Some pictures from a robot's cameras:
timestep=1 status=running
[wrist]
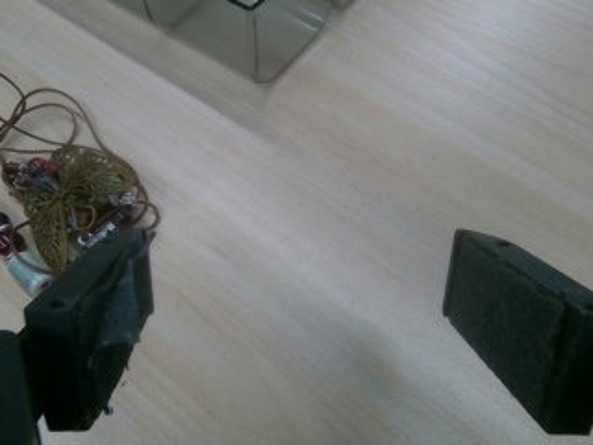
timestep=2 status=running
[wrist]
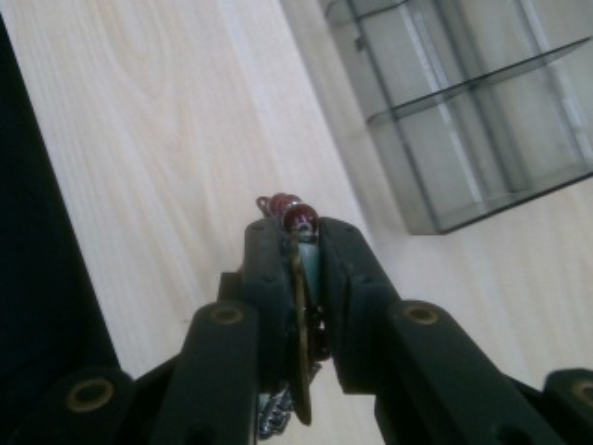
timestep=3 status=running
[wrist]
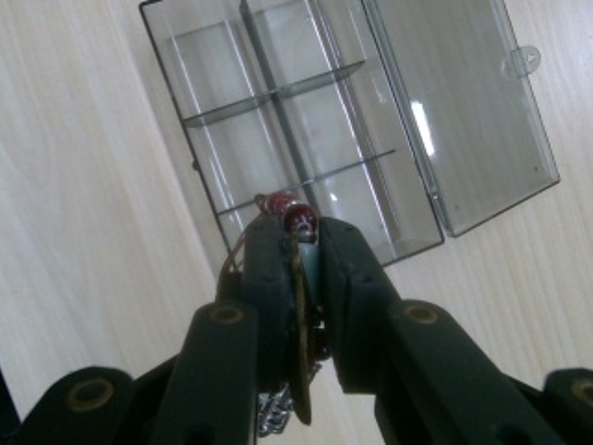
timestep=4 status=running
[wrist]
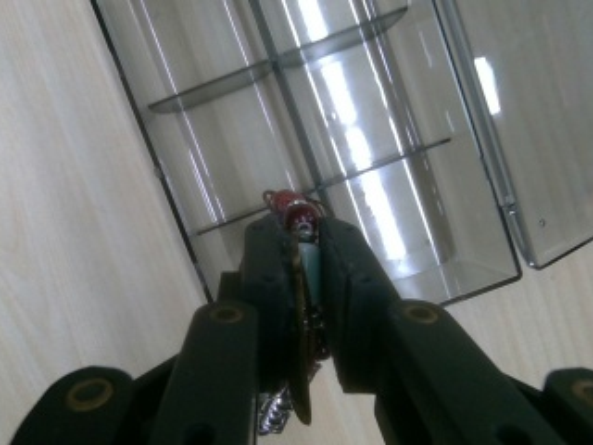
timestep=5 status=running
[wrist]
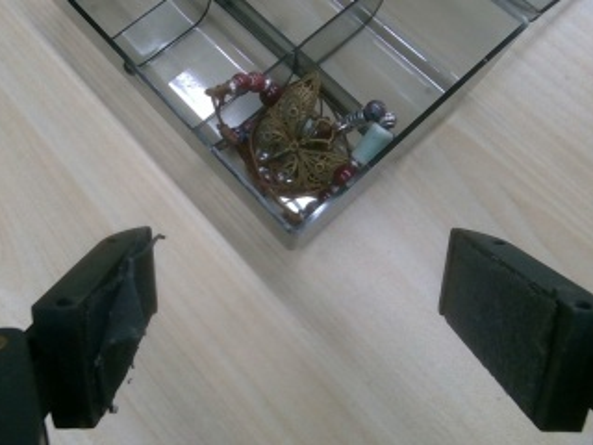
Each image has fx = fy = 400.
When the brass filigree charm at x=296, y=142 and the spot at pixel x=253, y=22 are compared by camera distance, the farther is the spot at pixel x=253, y=22.
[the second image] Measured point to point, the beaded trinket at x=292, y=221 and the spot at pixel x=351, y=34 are 15cm apart.
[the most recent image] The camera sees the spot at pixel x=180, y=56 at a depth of 19cm.
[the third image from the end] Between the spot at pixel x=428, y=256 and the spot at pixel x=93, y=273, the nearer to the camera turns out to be the spot at pixel x=93, y=273.
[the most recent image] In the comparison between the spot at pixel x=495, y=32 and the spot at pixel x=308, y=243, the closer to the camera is the spot at pixel x=308, y=243.
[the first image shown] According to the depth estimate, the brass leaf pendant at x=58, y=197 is 14cm from the camera.
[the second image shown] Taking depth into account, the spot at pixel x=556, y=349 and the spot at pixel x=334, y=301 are 21cm apart.
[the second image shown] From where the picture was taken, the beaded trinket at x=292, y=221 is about 11cm away.
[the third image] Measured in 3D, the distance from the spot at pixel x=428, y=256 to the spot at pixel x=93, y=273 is 23cm.
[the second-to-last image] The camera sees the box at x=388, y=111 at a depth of 20cm.
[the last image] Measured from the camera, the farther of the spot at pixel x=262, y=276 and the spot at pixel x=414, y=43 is the spot at pixel x=414, y=43.
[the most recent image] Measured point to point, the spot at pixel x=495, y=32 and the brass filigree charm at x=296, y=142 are 12cm apart.
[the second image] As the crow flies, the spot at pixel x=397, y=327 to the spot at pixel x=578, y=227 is 22cm.
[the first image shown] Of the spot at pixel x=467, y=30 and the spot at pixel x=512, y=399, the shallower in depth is the spot at pixel x=512, y=399.
